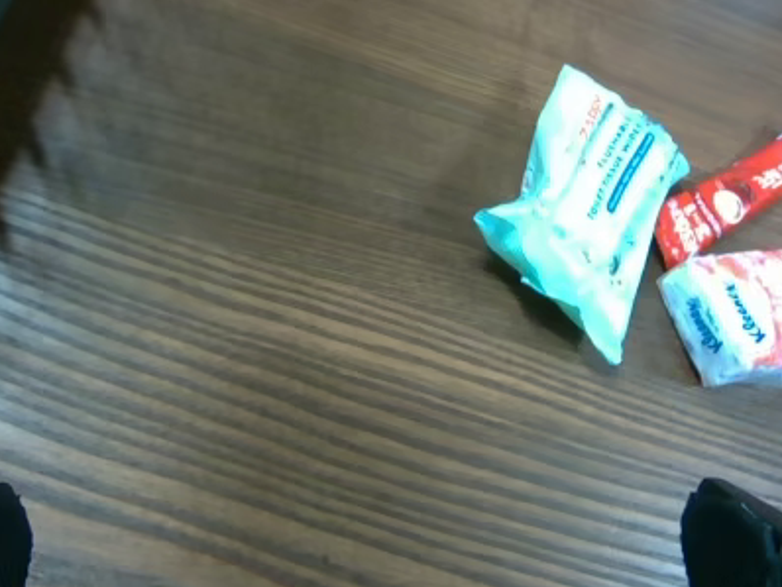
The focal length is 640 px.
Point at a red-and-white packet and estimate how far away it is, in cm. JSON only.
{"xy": [700, 214], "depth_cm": 30.8}
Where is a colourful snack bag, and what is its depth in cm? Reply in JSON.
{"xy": [765, 322], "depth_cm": 26.7}
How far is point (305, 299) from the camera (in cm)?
25.2
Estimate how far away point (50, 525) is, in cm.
19.9
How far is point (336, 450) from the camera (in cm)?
23.1
